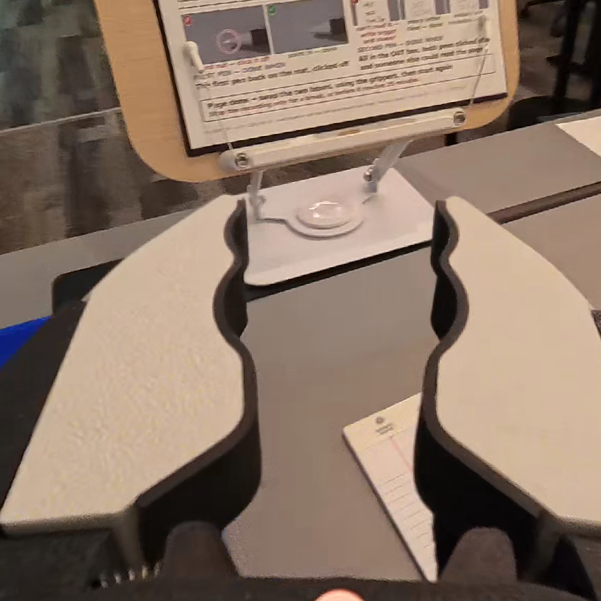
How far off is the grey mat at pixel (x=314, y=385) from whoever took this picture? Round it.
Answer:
It's about 17 inches away.
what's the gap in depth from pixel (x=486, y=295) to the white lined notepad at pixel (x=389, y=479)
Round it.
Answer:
Approximately 11 inches.
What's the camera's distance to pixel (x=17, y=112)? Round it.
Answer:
I'd say 111 inches.
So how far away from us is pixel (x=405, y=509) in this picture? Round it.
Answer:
Looks like 14 inches.
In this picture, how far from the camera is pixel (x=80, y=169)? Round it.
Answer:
90 inches or so.
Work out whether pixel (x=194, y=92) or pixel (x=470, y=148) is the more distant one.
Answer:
That would be pixel (x=470, y=148).
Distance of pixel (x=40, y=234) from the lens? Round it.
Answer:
I'd say 77 inches.
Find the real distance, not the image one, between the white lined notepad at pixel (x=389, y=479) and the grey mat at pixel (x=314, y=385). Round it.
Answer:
approx 4 inches
